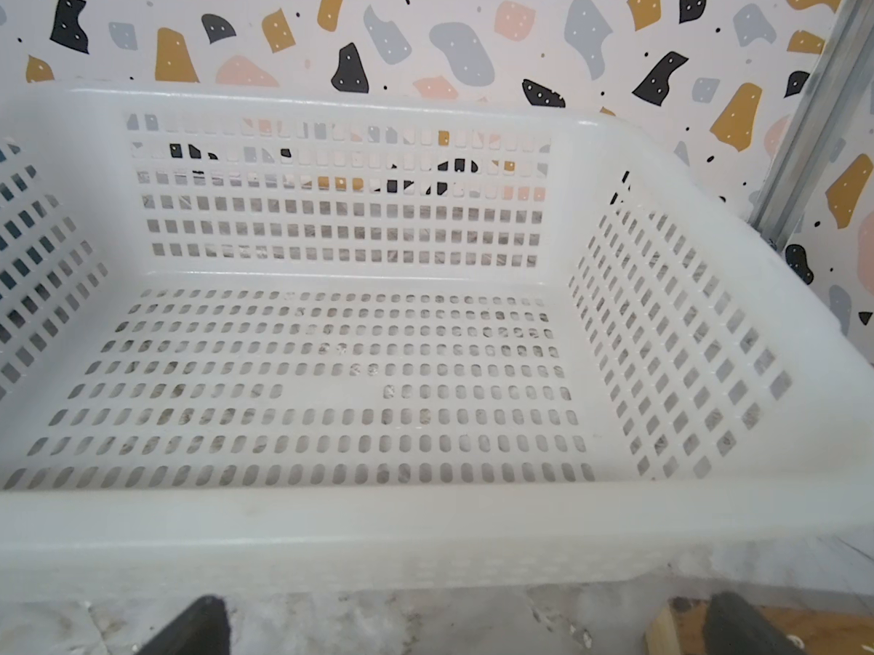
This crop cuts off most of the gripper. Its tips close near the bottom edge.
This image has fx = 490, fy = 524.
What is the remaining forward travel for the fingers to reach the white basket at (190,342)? 18 centimeters.
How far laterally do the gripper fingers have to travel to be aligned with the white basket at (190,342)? Left 16 centimeters.
